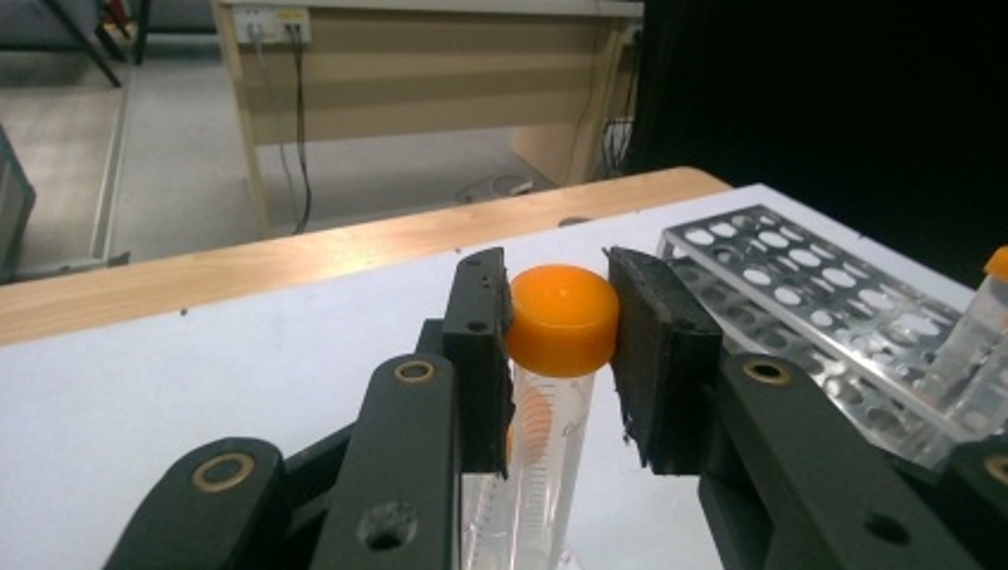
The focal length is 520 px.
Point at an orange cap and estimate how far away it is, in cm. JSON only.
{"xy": [562, 336], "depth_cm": 9.7}
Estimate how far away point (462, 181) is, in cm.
204.0
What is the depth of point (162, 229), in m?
1.636
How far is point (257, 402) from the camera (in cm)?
28.1
